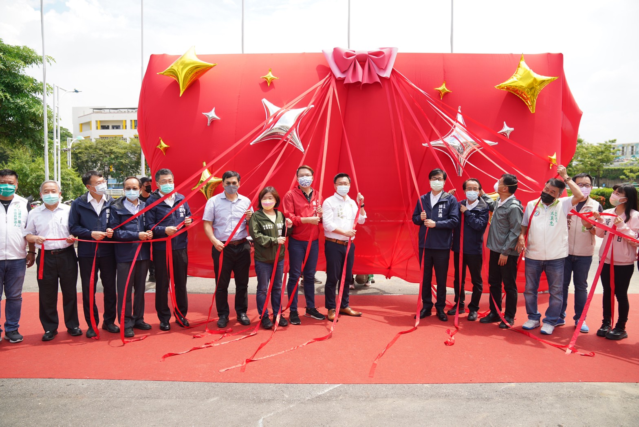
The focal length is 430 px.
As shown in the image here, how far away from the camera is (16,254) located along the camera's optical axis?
4125mm

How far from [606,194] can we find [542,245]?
76.8 feet

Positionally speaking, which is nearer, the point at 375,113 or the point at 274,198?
the point at 274,198

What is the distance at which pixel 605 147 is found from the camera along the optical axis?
31.2m

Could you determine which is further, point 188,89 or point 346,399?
point 188,89

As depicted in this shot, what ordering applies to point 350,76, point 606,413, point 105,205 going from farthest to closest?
1. point 350,76
2. point 105,205
3. point 606,413

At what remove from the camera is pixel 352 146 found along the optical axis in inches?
221

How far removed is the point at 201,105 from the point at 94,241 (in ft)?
7.37

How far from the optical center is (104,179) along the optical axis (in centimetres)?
440

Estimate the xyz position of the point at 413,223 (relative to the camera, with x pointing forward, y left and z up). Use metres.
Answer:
(5.20, -1.13, -0.11)

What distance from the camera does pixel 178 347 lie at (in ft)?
13.3

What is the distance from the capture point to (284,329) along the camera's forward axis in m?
4.56

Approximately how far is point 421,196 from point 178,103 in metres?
3.32

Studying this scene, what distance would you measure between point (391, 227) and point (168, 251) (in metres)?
2.77

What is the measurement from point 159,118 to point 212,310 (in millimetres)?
2576

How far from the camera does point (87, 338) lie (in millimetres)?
4297

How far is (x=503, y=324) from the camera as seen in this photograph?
4668mm

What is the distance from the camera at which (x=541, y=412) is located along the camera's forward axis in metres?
2.88

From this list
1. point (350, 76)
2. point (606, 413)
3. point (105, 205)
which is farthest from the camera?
point (350, 76)

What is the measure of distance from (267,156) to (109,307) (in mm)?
2412

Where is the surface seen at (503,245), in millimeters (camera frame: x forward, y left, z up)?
(4578, -1947, -338)

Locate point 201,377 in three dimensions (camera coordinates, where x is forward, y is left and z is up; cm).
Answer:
(337, 92, -128)

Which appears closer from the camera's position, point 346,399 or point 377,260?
point 346,399
